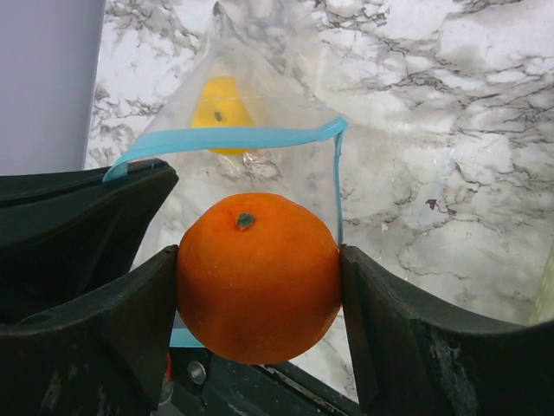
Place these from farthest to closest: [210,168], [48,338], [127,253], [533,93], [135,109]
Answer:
[135,109], [210,168], [533,93], [127,253], [48,338]

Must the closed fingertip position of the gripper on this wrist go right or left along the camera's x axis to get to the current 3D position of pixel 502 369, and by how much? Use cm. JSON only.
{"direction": "right", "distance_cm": 3.5}

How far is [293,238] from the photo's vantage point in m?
0.126

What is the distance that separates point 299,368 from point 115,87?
0.460m

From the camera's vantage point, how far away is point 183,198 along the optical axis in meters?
0.438

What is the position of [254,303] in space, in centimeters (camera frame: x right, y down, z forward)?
(-0.9, 3.2, 11.6)

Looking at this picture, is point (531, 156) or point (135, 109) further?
point (135, 109)

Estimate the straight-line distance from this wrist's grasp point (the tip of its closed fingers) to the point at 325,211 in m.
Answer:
0.196

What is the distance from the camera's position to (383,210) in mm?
309

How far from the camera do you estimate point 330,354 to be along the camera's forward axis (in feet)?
1.132

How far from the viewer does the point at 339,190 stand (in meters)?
0.329

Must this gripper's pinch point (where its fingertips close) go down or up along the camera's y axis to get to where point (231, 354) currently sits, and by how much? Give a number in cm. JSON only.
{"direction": "down", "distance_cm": 3.3}

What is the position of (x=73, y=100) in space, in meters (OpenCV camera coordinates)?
(-0.343, -0.183, 0.558)

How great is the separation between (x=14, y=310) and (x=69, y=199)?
0.139 ft

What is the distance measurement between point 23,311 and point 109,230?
0.044 m

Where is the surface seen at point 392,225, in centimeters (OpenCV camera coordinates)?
(10.2, 1.4, 30.6)

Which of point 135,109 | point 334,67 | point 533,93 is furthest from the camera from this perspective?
point 135,109

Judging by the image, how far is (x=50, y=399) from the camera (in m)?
0.059

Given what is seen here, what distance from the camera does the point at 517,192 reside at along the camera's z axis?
0.842 feet

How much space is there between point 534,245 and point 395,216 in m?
0.105

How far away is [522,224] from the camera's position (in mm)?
256

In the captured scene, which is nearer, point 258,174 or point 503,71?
point 503,71

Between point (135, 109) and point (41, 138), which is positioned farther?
point (41, 138)

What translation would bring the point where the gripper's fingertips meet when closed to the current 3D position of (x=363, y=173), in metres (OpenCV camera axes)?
(0.084, -0.054, 0.167)

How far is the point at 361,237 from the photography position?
32.1cm

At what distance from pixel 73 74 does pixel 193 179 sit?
1.033ft

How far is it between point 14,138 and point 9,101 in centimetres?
5.3
